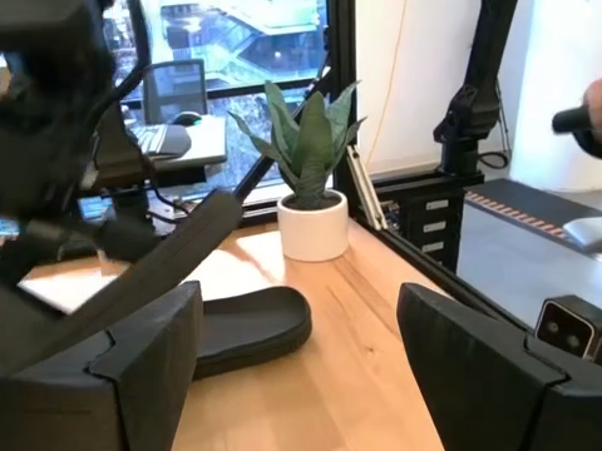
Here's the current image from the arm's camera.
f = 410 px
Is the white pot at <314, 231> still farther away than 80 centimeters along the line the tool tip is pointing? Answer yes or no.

no

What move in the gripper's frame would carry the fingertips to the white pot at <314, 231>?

right: 52 millimeters, down: 130 millimeters and forward: 409 millimeters

